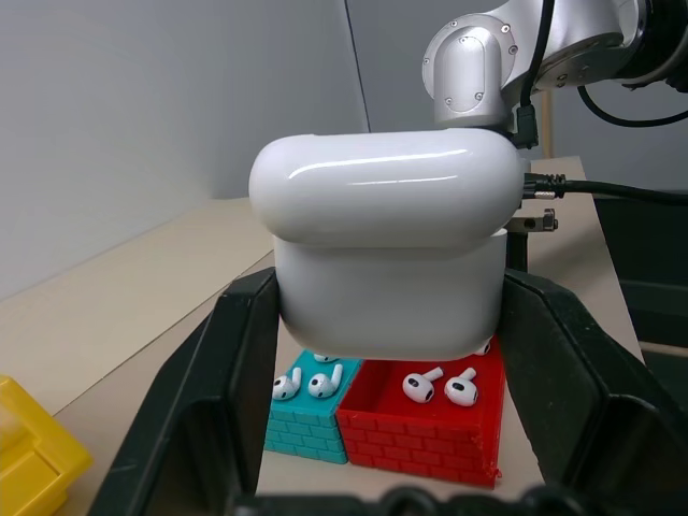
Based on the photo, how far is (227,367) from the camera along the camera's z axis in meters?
0.064

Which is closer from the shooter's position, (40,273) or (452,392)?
(452,392)

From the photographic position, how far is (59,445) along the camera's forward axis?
0.688ft

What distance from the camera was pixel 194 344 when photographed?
6.8 centimetres

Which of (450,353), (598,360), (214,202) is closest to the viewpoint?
(598,360)

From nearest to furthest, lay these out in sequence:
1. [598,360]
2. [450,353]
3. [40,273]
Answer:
[598,360], [450,353], [40,273]

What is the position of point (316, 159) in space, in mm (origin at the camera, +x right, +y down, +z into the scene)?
(-5, -18, 76)

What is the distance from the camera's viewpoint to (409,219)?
0.246 ft

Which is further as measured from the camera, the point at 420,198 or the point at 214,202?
the point at 214,202

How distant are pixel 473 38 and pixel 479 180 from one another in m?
0.233

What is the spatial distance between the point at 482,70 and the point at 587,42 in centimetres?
6.0

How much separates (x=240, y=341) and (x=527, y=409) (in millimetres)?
55

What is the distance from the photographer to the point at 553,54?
249 millimetres

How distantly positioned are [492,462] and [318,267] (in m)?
0.148

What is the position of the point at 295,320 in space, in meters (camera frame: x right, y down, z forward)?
(-0.011, 0.014, 0.097)

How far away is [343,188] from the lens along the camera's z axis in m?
0.075

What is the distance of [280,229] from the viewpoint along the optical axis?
0.261 ft

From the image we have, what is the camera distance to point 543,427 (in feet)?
0.240

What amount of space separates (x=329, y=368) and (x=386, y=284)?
0.669 feet

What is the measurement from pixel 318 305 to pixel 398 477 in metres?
0.146

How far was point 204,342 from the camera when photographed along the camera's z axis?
2.70 inches

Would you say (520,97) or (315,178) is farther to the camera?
(520,97)

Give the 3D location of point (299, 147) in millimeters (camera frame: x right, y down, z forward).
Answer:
(-8, -21, 78)
